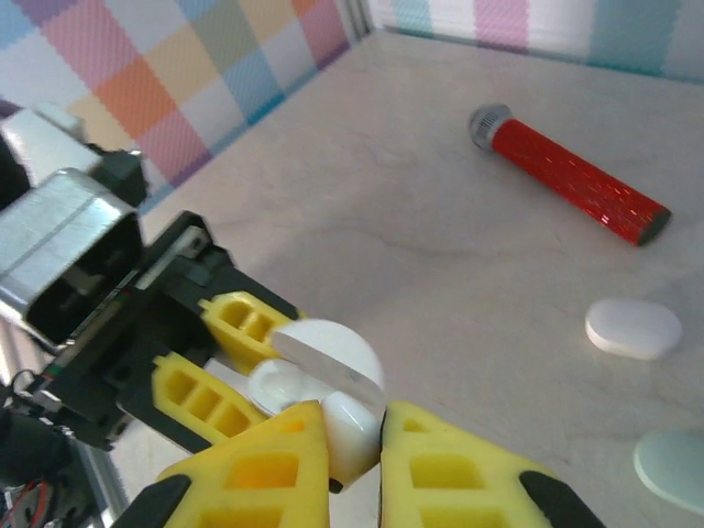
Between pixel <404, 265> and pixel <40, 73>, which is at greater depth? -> Pixel <40, 73>
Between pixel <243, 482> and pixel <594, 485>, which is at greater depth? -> Pixel <594, 485>
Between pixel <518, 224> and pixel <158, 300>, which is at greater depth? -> Pixel <518, 224>
